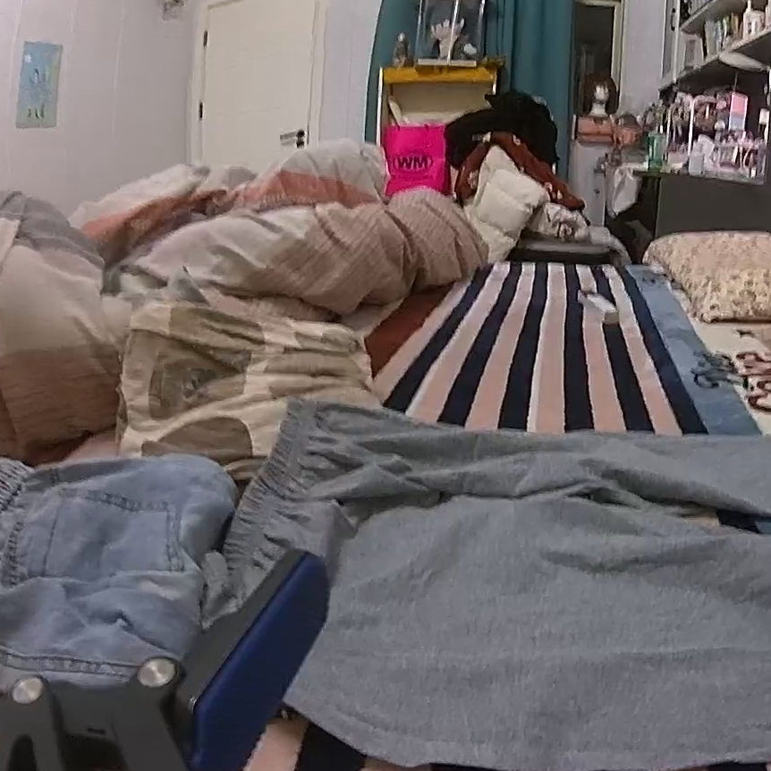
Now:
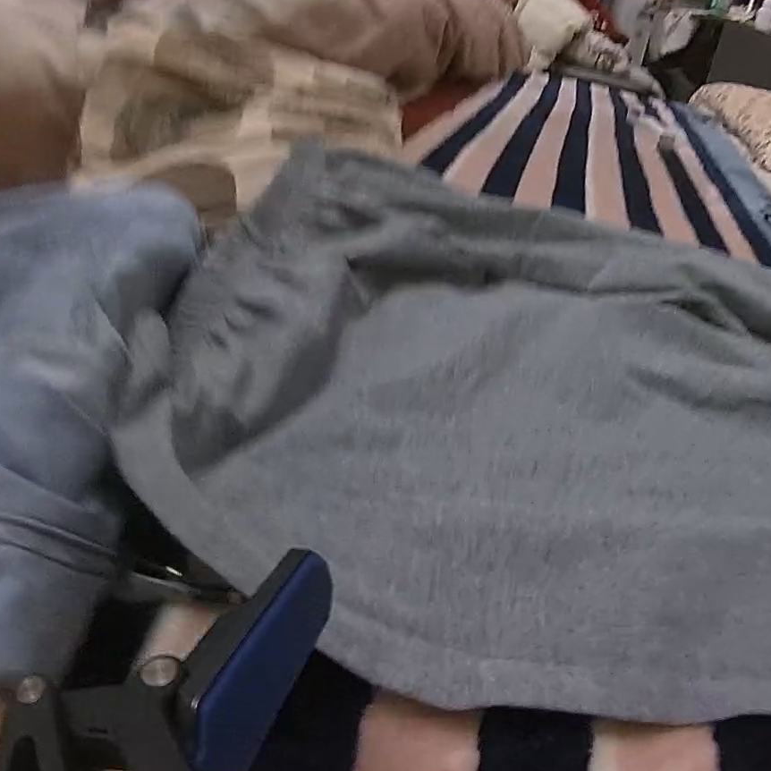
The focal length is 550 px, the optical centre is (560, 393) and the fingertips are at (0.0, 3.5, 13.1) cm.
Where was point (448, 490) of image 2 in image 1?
[410, 648]
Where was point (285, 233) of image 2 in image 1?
[292, 483]
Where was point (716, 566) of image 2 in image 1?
[586, 681]
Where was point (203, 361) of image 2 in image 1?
[250, 578]
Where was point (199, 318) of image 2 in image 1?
[243, 551]
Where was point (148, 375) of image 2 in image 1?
[218, 589]
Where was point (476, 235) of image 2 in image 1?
[432, 462]
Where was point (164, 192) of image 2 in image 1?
[204, 461]
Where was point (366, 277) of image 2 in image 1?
[352, 507]
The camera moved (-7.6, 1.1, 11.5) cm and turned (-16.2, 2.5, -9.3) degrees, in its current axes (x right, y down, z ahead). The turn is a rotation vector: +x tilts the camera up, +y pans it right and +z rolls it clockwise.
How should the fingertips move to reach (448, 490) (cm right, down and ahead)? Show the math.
In image 1: (410, 648)
Lens distortion: too large to triangulate
Estimated depth ≈ 19.9 cm
Right of the camera ≈ -4.2 cm
Down from the camera ≈ 3.6 cm
Offset = (right, down, depth) - fingertips = (-4.2, 3.6, 19.9) - (0.0, 3.5, 13.1) = (-4.2, 0.1, 6.8) cm
Is that point where the fingertips would close? no
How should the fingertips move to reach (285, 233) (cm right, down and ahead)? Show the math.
In image 1: (292, 483)
Lens distortion: too large to triangulate
Estimated depth ≈ 26.2 cm
Right of the camera ≈ -14.9 cm
Down from the camera ≈ -8.7 cm
Offset = (right, down, depth) - fingertips = (-14.9, -8.7, 26.2) - (0.0, 3.5, 13.1) = (-14.9, -12.2, 13.1) cm
Is that point where the fingertips would close? no
